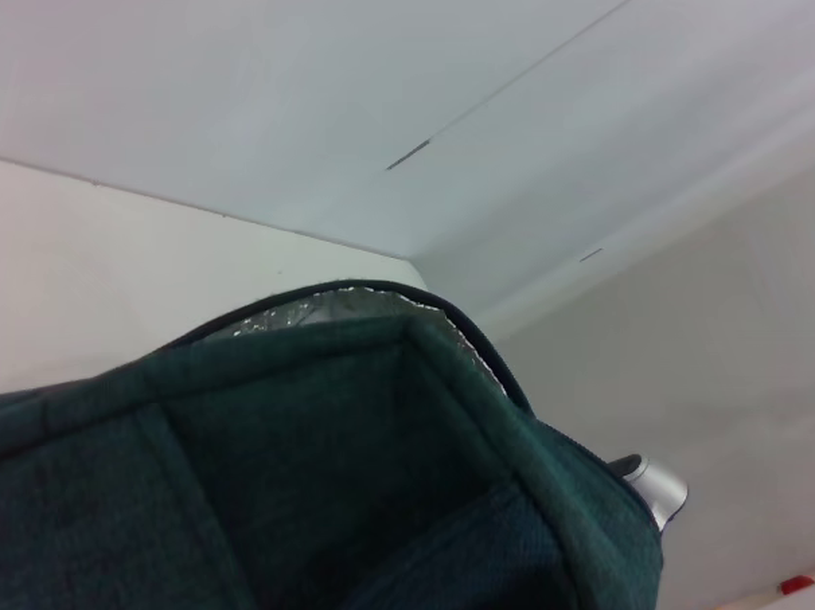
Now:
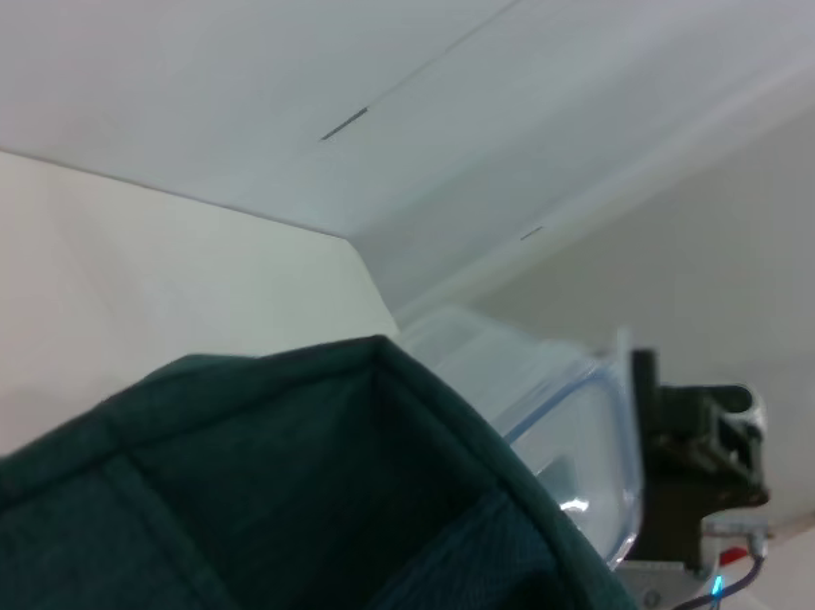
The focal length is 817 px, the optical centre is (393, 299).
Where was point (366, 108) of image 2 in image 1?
[428, 140]
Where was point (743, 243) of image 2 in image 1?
[806, 268]
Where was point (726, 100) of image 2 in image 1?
[787, 126]
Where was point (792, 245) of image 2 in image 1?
out of view
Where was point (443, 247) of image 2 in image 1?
[501, 268]
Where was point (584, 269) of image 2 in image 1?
[643, 291]
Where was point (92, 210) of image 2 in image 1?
[179, 234]
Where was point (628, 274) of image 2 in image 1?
[688, 297]
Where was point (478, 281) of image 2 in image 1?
[536, 301]
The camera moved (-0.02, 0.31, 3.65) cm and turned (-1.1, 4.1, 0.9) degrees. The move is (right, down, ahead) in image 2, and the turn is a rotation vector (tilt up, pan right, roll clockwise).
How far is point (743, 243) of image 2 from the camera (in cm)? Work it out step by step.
Match in image 1: (806, 268)
Lens distortion: small
With the camera's turn undone = (806, 268) rotated by (1.1, -4.1, -0.9) degrees = (735, 248)
Disparity in x = 735 − 743 = -8 px, too small to triangulate
Depth ≈ 137.7 cm
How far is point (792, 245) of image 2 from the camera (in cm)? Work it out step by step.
Match in image 1: out of view, so can't triangulate
Depth ≈ 135.6 cm
